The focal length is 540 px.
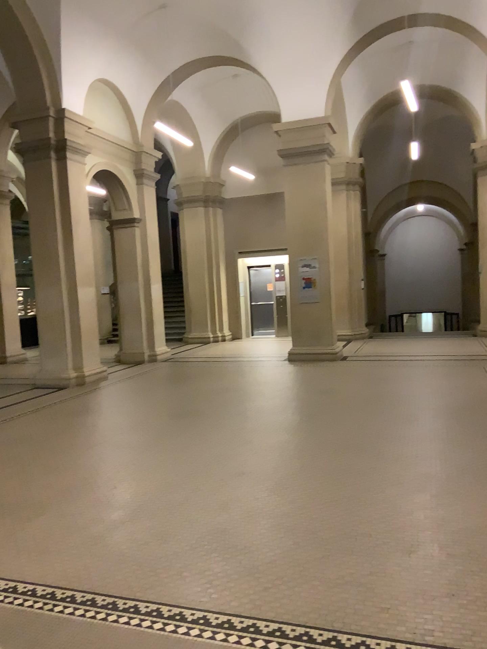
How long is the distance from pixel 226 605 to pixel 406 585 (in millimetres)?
915

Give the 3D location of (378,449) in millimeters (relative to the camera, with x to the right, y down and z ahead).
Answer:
(1216, 1179, 4828)

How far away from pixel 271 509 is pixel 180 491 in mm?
778

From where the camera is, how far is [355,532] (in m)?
3.31

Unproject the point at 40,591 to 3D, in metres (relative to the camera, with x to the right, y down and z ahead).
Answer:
(-1.07, 1.45, 2.85)

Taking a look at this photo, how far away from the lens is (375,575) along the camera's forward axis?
2.83m

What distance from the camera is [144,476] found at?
4.45m

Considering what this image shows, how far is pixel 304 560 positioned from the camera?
3.02m

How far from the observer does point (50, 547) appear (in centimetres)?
334

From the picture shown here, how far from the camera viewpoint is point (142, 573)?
2973 mm

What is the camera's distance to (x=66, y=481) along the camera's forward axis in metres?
4.43

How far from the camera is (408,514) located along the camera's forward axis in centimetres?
351

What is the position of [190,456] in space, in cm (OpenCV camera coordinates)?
(-48, 127, 490)

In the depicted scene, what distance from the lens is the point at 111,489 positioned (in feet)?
13.8
